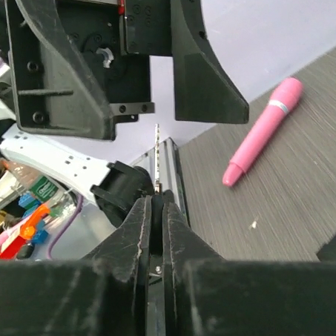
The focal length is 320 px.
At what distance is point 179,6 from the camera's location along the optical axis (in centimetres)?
23.6

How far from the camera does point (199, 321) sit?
3.1cm

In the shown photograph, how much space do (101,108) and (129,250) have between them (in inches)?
3.24

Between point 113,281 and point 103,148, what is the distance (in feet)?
2.637

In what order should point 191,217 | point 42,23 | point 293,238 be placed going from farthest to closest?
point 191,217
point 293,238
point 42,23

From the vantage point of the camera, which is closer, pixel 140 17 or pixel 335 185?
pixel 140 17

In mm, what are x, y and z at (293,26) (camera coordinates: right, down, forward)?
(270, -303, 688)

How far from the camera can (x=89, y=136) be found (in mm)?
159

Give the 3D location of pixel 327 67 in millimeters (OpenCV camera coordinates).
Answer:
(304, -192, 611)

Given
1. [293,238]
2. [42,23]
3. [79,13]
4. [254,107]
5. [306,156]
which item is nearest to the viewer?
[42,23]

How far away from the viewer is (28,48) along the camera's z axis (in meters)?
0.187

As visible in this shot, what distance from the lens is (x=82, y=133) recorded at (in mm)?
163

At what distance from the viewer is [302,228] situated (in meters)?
0.405

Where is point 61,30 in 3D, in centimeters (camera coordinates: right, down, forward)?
(-5.8, -7.5, 17.3)

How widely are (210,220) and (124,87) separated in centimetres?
32.5

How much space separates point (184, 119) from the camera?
247mm

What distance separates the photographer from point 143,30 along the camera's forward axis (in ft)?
0.773

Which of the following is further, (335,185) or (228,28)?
(228,28)

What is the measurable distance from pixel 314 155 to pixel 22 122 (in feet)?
1.371

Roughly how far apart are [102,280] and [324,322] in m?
0.024

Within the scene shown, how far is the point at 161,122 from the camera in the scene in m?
0.799

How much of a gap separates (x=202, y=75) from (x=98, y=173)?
12.39 inches

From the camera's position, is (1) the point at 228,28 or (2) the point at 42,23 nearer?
(2) the point at 42,23
